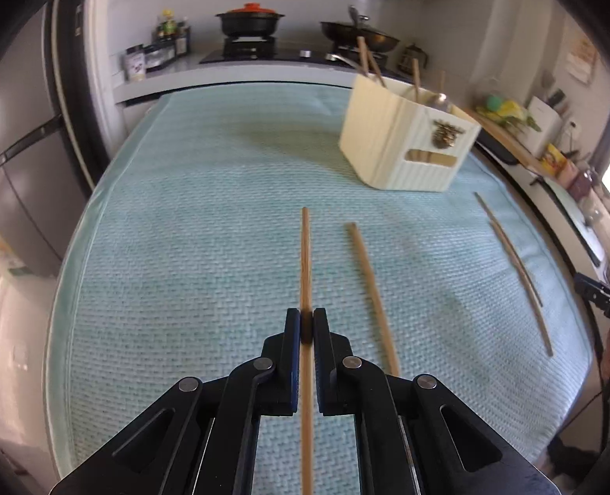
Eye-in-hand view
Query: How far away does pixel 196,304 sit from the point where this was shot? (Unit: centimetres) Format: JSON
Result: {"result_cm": 17.1}
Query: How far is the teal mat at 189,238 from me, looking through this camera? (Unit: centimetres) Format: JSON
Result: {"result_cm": 20.8}
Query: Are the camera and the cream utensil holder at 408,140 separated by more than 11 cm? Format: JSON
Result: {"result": true}
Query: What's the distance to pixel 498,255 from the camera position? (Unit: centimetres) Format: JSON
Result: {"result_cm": 25.9}
